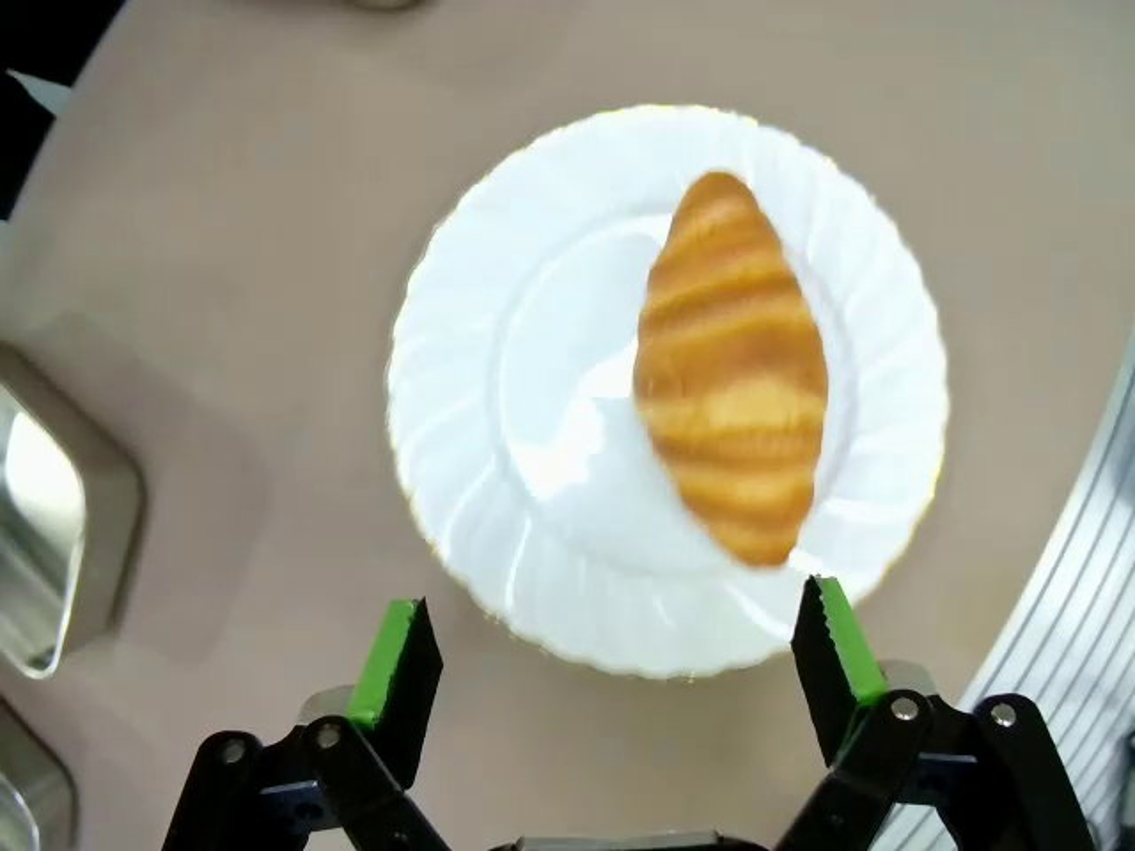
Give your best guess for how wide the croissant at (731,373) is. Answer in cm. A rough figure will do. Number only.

7

